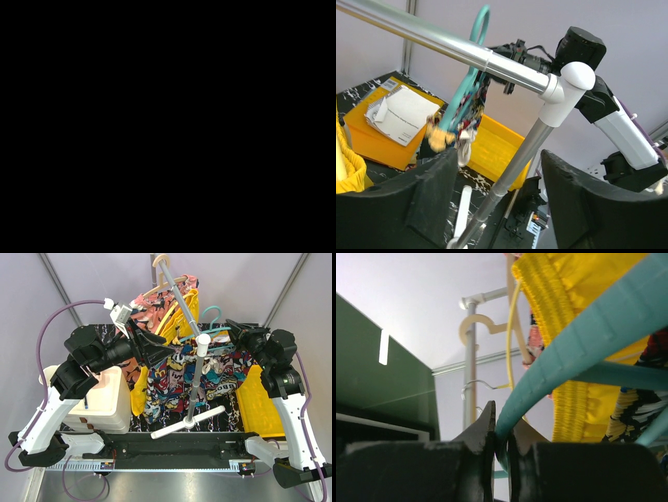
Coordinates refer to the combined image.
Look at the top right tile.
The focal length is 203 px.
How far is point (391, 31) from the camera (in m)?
0.17
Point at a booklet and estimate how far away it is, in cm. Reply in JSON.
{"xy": [400, 114], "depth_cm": 75.5}
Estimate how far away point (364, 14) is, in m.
0.16
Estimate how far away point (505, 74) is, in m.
0.18
